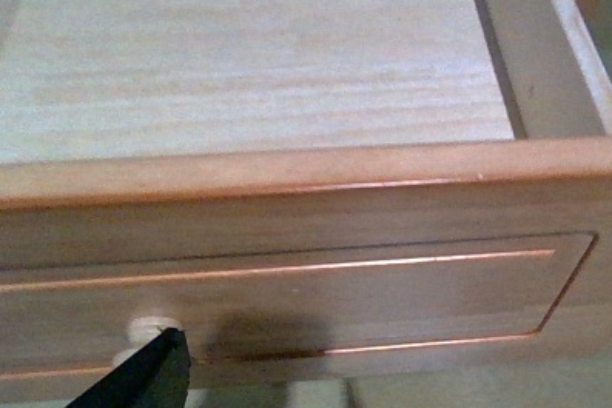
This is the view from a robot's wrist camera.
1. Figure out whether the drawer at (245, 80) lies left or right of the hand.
Left.
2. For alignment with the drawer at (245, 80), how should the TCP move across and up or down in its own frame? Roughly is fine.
8 cm left and 3 cm down.
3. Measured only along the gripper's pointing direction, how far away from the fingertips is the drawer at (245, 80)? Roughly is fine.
25 cm.
